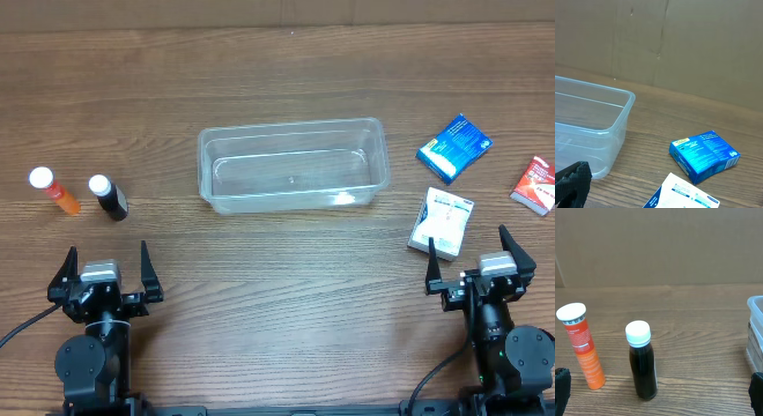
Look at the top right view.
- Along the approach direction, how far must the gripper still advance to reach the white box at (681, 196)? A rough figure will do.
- 10 centimeters.
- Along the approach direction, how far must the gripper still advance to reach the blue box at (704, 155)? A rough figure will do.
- 19 centimeters.
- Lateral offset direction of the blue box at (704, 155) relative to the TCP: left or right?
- Right.
